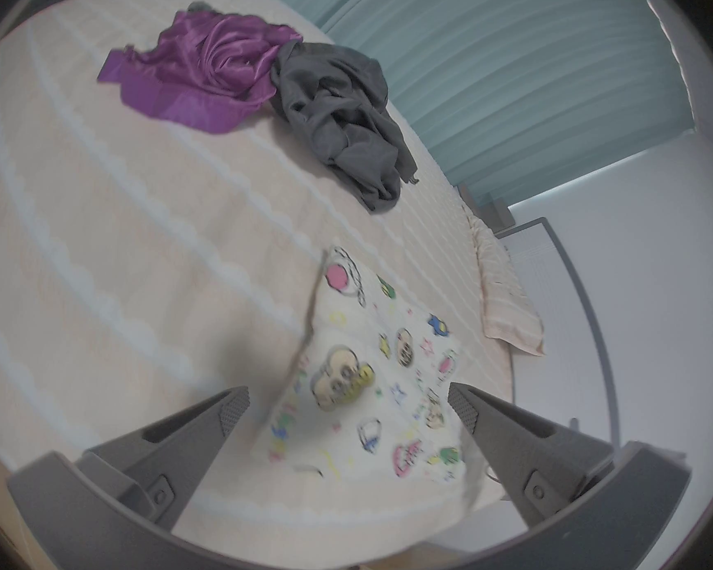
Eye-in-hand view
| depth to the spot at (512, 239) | 1192 millimeters |
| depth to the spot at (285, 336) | 171 millimeters |
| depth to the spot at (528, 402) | 659 millimeters |
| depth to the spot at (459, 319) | 488 millimeters |
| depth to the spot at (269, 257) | 182 millimeters |
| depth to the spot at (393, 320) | 226 millimeters |
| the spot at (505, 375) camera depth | 741 millimeters |
